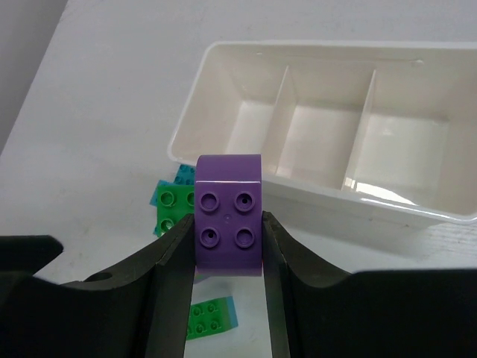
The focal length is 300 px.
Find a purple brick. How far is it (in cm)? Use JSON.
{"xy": [227, 214], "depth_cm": 13.3}
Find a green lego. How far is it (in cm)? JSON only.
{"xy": [211, 317], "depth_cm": 28.8}
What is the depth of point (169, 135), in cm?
42.3
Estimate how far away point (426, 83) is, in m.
0.268
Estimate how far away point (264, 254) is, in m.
0.124
